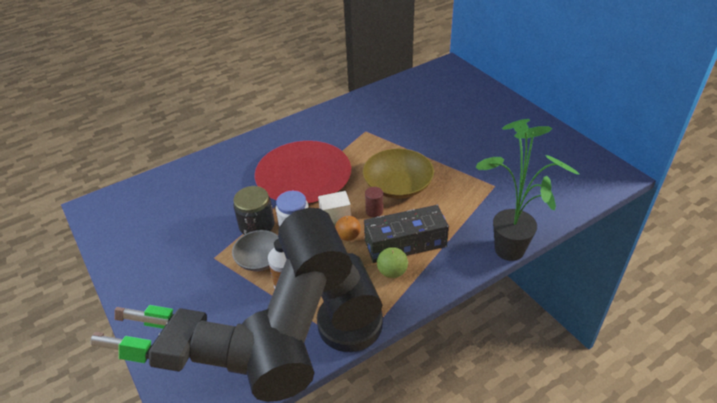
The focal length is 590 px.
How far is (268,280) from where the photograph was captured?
133.4cm

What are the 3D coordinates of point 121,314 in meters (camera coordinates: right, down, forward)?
(-0.409, 0.195, 1.018)

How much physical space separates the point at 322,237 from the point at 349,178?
23.29 inches

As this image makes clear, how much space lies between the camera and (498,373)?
2012 millimetres

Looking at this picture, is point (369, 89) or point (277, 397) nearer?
point (277, 397)

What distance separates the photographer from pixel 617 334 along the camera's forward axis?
2.105 meters

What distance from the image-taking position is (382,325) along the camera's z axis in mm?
1237

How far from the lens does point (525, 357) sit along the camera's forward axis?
2.053 m

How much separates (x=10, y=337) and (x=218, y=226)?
126.9 cm

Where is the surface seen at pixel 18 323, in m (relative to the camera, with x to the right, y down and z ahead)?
(-1.289, 0.462, 2.234)

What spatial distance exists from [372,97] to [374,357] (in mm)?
901

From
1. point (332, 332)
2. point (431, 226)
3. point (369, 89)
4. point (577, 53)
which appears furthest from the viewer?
point (369, 89)

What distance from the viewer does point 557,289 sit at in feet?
6.819

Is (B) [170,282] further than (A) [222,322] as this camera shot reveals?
Yes

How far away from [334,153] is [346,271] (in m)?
0.658

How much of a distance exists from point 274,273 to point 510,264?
21.04 inches

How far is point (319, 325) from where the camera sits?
3.933ft

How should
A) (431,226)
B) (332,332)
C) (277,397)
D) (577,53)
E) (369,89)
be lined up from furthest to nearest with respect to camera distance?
(369,89) > (577,53) > (431,226) > (332,332) > (277,397)

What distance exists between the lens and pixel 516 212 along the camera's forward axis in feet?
4.224

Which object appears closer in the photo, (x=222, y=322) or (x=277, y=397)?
(x=277, y=397)

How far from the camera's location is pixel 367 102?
6.023 ft

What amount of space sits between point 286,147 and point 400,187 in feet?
1.152

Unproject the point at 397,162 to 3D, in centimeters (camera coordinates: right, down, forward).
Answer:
(10.5, -10.5, 159.1)
